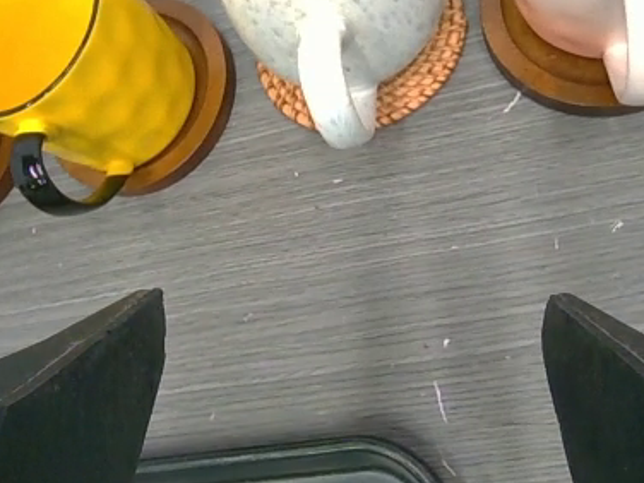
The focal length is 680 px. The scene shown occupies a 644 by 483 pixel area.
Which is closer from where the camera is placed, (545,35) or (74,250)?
(545,35)

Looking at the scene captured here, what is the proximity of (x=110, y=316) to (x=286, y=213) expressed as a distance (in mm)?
199

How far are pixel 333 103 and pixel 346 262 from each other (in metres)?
0.092

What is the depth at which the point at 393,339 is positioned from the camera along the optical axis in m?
0.294

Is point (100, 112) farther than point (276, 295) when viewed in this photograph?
No

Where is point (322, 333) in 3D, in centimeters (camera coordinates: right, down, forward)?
(0.1, 4.1, 30.5)

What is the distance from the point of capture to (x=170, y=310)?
1.094 ft

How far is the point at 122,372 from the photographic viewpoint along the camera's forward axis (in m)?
0.127

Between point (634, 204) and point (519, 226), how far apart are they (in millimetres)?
48

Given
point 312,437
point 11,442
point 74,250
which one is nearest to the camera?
point 11,442

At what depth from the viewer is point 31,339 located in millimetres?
357

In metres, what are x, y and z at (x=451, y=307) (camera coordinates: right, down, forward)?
(0.056, 0.028, 0.289)

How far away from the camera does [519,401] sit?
0.889 ft

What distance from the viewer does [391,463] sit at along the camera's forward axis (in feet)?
0.892

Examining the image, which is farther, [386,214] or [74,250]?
[74,250]

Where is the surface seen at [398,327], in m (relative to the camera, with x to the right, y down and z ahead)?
(0.034, 0.038, 0.294)

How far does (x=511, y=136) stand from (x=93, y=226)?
8.57 inches

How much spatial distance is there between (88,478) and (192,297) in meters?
0.221

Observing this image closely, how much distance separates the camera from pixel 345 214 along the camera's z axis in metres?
0.314

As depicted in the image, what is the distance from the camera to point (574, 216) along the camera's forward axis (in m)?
0.279

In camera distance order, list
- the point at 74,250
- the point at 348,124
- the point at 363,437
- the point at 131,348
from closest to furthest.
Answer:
the point at 131,348, the point at 348,124, the point at 363,437, the point at 74,250

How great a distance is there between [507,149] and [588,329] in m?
0.190

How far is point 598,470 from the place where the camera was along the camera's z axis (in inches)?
4.43
